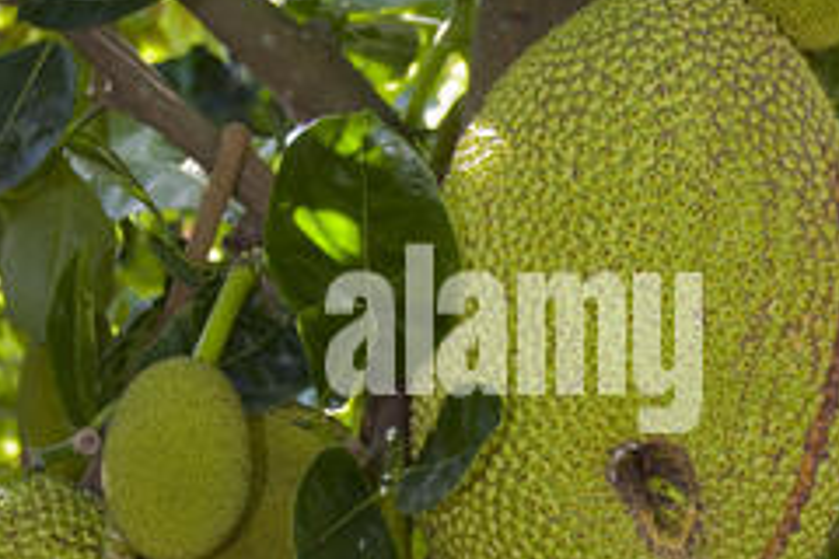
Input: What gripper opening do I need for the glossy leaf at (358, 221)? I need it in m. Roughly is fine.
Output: In reality, the glossy leaf at (358, 221) is 0.1 m wide.
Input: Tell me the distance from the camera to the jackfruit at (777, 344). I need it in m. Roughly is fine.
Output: The image puts the jackfruit at (777, 344) at a depth of 1.4 m.
